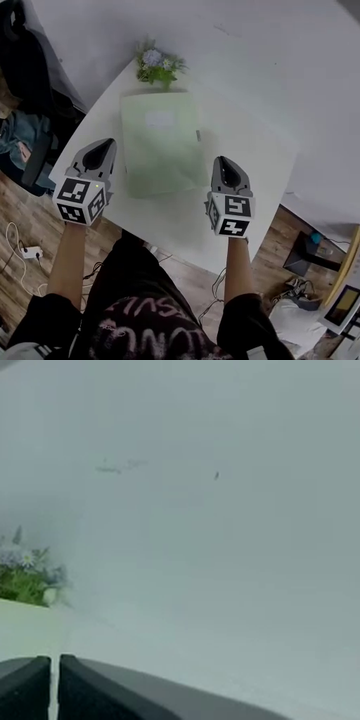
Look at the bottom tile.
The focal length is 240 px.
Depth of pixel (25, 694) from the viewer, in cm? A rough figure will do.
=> 7 cm or so.
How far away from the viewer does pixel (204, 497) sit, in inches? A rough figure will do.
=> About 14 in.
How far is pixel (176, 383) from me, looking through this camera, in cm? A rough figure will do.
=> It's about 34 cm away.
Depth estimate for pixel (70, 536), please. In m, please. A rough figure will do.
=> Roughly 0.42 m from the viewpoint.
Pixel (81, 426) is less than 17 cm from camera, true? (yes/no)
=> no
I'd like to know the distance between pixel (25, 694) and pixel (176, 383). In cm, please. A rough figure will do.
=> Roughly 40 cm.
